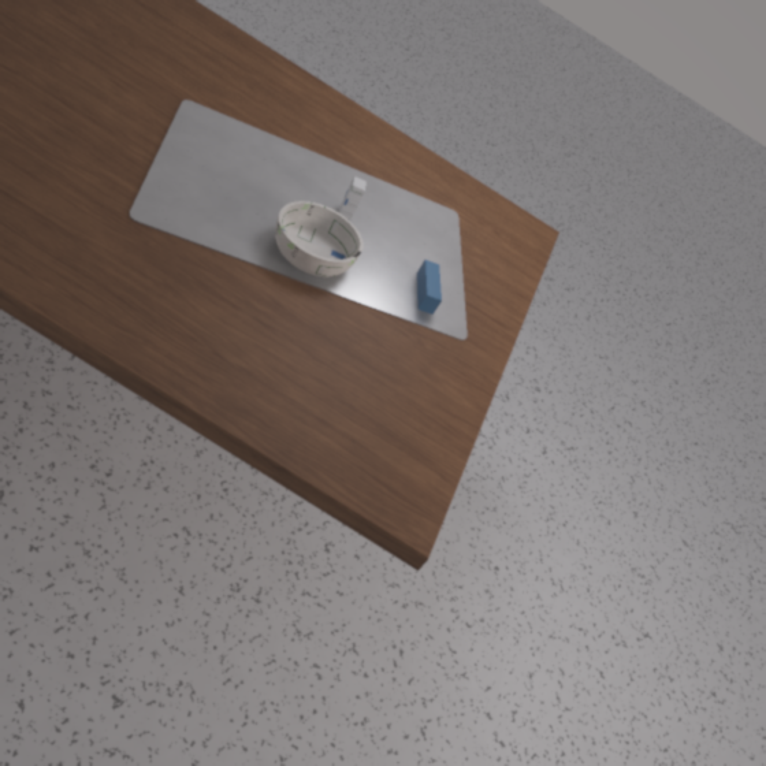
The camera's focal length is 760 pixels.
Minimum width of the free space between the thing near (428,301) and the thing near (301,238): 10 cm
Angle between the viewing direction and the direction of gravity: 49 deg
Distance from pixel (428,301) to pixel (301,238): 20 cm
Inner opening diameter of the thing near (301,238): 11 cm
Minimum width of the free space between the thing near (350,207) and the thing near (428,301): 13 cm
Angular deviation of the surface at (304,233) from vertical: 89 deg
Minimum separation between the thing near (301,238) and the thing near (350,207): 5 cm
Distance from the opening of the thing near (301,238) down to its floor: 3 cm
